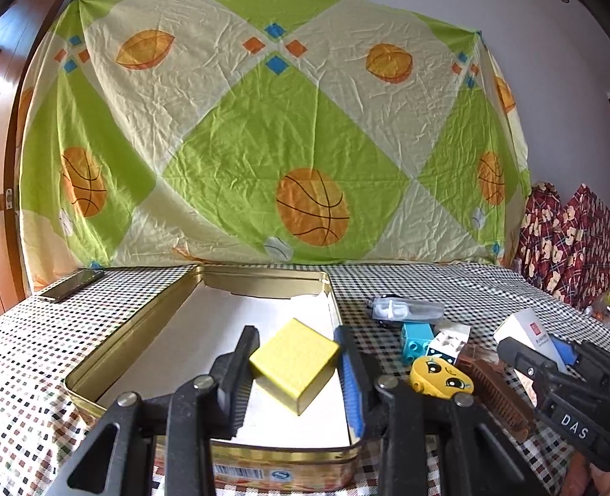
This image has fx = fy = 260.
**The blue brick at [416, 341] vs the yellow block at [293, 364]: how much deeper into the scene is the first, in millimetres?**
around 143mm

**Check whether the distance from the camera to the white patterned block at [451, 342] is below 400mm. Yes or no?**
yes

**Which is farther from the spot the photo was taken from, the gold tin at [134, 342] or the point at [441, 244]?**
the point at [441, 244]

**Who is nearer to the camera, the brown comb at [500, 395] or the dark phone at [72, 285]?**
the brown comb

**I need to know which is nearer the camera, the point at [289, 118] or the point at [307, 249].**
the point at [289, 118]

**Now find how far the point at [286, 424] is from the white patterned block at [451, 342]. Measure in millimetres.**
around 162mm

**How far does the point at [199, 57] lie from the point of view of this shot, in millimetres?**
around 394mm

